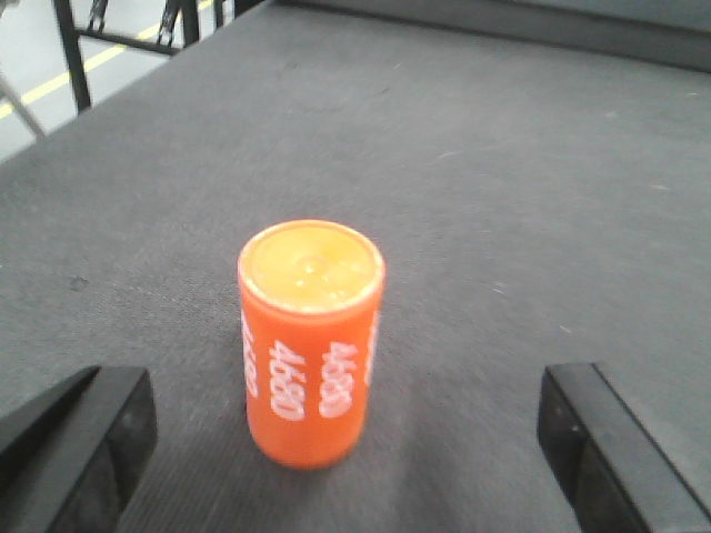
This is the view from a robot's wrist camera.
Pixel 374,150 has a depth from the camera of 0.384 meters.
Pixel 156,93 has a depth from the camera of 0.418 meters.
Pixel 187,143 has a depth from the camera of 0.365 meters.
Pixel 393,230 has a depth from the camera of 0.315 meters.
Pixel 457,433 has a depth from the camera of 0.216 meters.
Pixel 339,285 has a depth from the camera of 0.154 meters.
